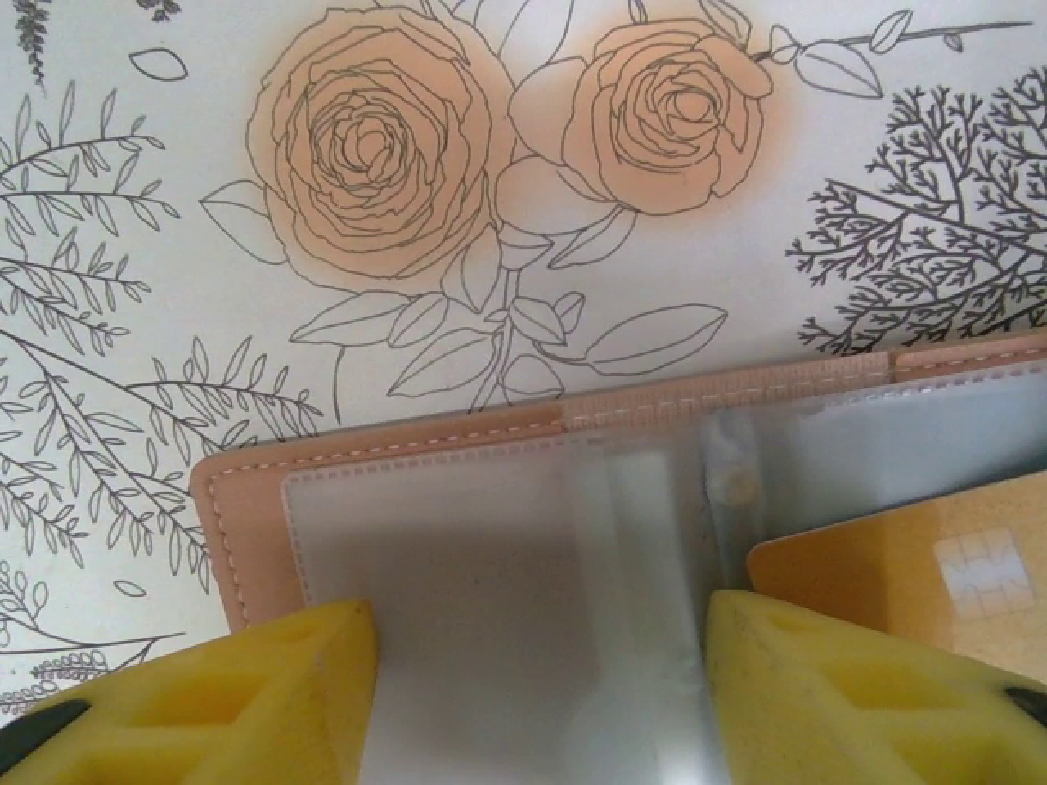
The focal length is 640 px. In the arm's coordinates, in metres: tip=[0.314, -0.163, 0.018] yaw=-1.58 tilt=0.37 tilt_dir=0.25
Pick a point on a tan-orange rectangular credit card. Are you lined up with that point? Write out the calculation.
Tan-orange rectangular credit card: pixel (946, 571)
Going straight down, the gripper lands at: (541, 623)
Gap right in the image ≈ 0.054 m
Gap up in the image ≈ 0.010 m
Image right, in the arm's axes = (cos(yaw), sin(yaw)) = (cos(-1.58), sin(-1.58)) = (-0.009, -1.000)
Image up, in the arm's axes = (-sin(yaw), cos(yaw)) = (1.000, -0.009)
Move = gap right · image right + gap up · image up = 0.054 · (-0.009, -1.000) + 0.010 · (1.000, -0.009) = (0.010, -0.054) m
Goal = tip + move = (0.314, -0.163) + (0.010, -0.054) = (0.324, -0.217) m
Distance to move = √(0.010² + (-0.054)²) = 0.055 m
Lined up (within 0.02 m)? 0.055 ≥ 0.02, so no
